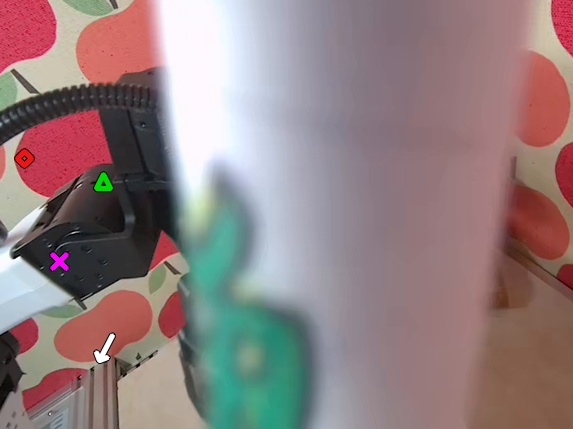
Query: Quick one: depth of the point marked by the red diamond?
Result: 70.1 cm
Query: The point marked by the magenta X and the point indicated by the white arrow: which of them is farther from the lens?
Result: The point indicated by the white arrow
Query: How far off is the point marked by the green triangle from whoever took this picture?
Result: 28.9 cm
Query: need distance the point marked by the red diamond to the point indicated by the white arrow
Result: 43.7 cm
